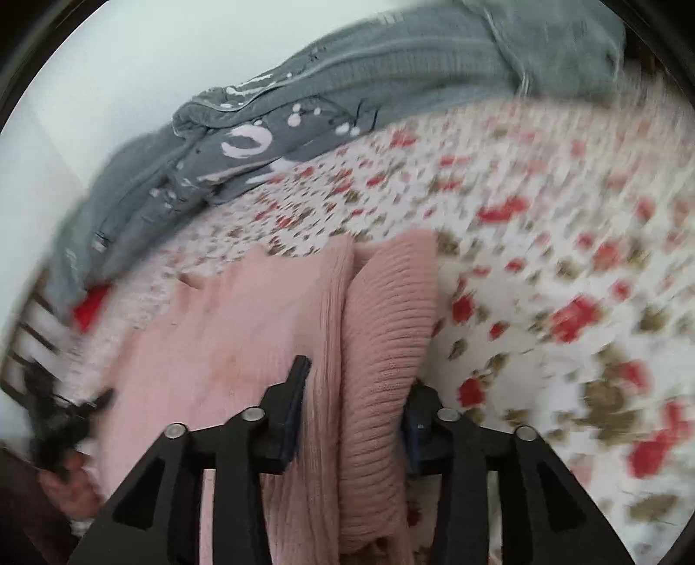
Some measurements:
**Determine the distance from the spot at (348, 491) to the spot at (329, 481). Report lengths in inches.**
0.3

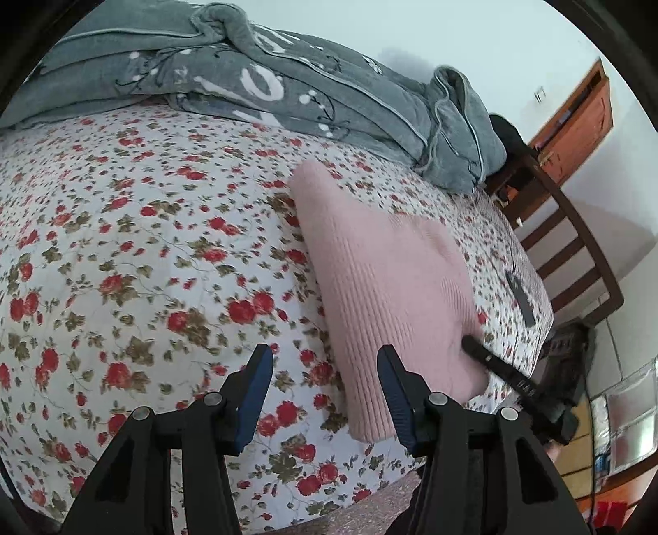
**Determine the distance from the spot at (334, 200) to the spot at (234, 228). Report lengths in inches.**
4.2

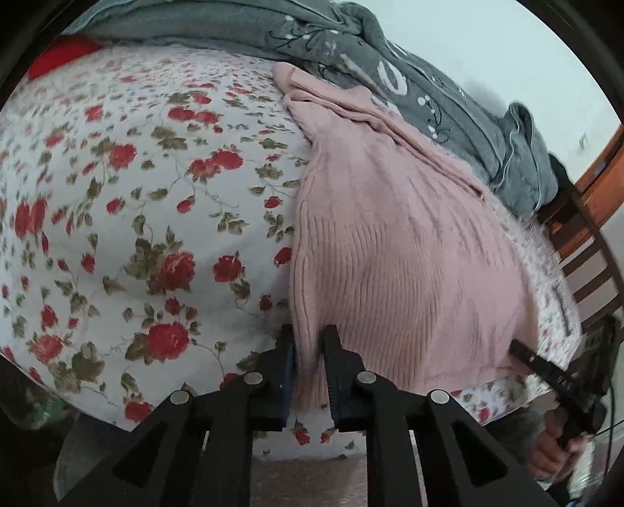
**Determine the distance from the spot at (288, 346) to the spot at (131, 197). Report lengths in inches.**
4.3

